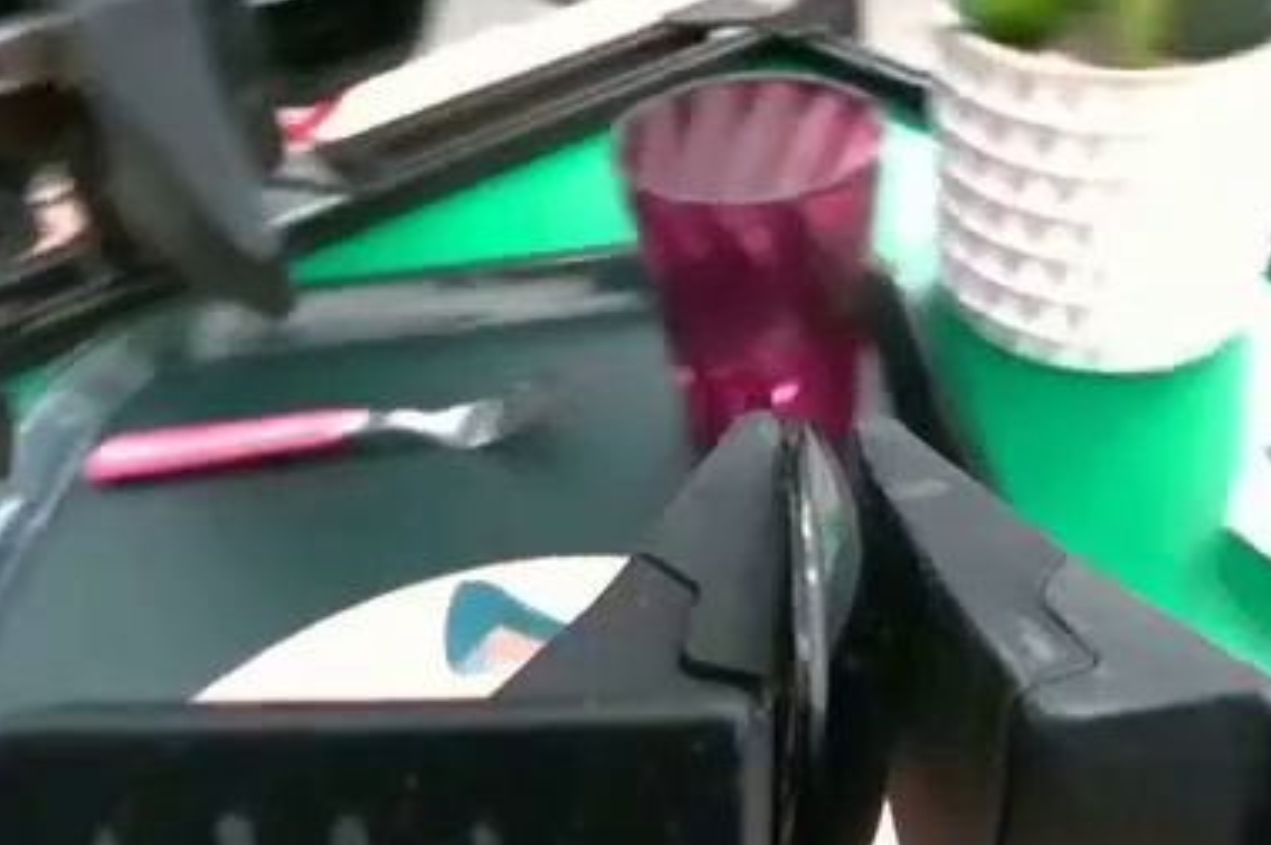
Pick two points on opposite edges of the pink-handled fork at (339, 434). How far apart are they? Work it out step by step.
Physical size: about 17.0 cm
Opposite edges: (84, 460), (537, 414)
Size in the image = sqrt((537 - 84)^2 + (460 - 414)^2) = 455 px
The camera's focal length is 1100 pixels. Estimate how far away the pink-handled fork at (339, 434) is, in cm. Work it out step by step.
Distance from the camera = focal length * physical size / size in the image = 1100 * 17.0 / 455 = 41.1 cm
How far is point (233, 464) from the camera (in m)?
0.41
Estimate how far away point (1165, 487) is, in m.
0.36
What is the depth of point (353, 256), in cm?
51.6
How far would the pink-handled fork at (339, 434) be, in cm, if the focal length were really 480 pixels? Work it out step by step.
Distance from the camera = focal length * physical size / size in the image = 480 * 17.0 / 455 = 17.9 cm
